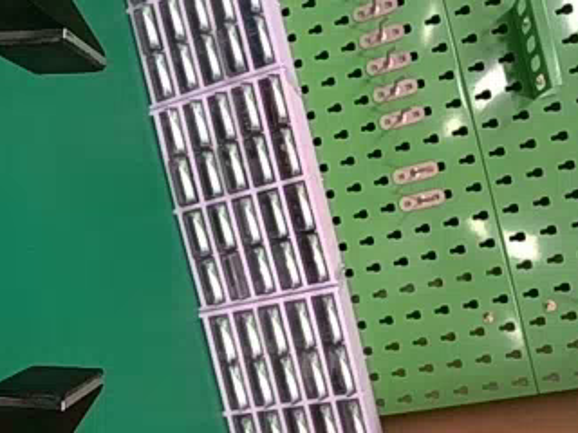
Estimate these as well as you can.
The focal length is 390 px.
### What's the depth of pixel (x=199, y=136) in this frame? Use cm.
60.3 cm

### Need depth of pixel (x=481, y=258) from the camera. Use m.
0.668 m

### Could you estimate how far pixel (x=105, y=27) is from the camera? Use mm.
570 mm

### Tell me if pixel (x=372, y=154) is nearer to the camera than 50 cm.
No

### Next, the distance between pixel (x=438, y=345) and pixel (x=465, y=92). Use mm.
447 mm

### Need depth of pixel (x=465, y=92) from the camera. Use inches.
26.1 in

